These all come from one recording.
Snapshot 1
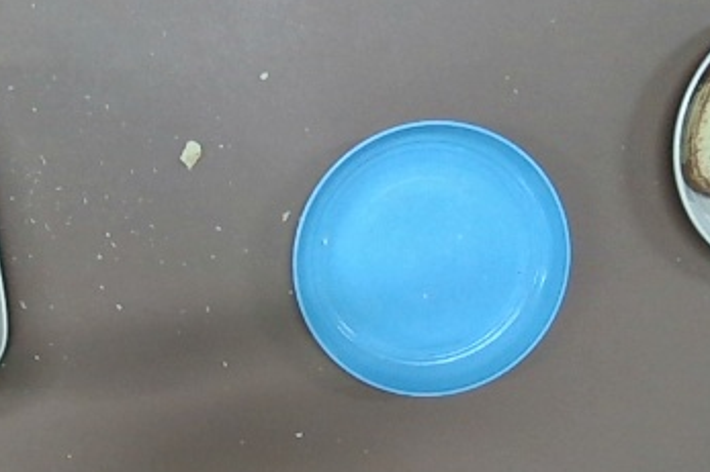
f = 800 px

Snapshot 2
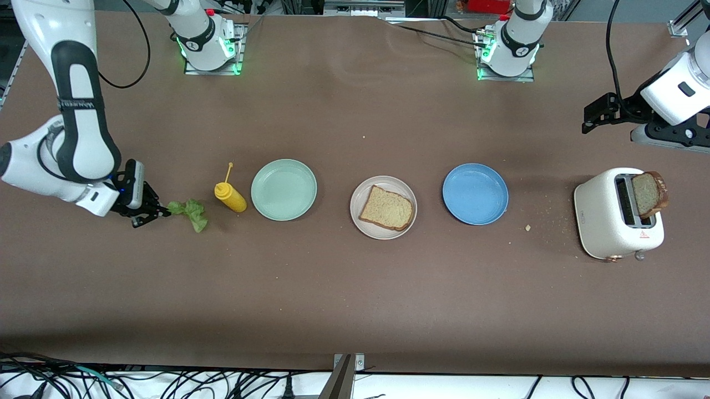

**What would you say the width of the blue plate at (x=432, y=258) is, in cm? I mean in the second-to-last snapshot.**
19.9 cm

